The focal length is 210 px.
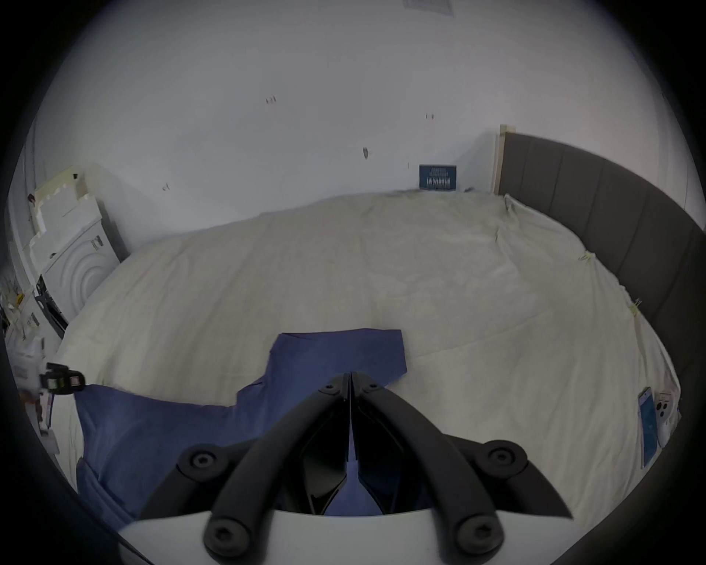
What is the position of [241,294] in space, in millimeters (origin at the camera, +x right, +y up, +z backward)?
(-221, -22, -373)

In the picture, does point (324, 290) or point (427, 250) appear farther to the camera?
point (427, 250)

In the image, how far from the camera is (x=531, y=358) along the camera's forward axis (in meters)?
0.203

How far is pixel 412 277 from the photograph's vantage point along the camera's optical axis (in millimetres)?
357

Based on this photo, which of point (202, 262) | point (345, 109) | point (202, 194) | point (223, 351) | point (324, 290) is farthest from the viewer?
point (202, 194)

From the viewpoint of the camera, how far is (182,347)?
10.92 inches

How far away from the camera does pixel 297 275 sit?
40.1 cm

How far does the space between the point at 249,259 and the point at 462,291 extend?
0.477 m

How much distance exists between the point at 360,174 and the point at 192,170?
771 mm

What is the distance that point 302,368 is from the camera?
0.760 ft

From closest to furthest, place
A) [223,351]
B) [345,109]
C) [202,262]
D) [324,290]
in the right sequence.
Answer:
[223,351] < [324,290] < [202,262] < [345,109]

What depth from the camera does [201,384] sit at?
0.741ft

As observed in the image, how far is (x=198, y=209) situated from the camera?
0.793 meters

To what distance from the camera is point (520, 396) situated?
0.173 meters

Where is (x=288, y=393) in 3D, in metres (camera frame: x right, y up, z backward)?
(-0.073, -0.125, -0.208)

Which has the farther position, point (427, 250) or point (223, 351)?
point (427, 250)

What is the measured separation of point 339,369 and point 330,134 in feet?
2.654

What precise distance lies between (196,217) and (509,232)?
126.0 centimetres

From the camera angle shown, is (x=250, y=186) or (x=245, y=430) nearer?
(x=245, y=430)

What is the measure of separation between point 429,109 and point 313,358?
0.933 metres

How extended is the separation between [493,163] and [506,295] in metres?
0.822

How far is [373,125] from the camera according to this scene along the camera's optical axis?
65.9 cm

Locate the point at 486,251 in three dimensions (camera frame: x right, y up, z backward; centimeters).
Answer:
(28.8, 6.9, -39.2)
